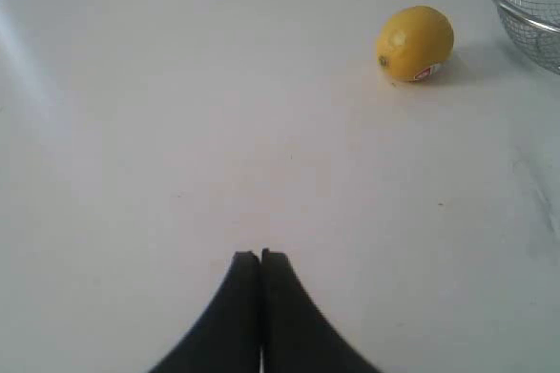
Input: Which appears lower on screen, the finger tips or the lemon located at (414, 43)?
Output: the finger tips
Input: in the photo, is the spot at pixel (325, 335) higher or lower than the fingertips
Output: lower
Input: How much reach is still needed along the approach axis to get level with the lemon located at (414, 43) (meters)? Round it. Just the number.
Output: 0.27
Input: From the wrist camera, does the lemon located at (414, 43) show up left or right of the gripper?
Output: right
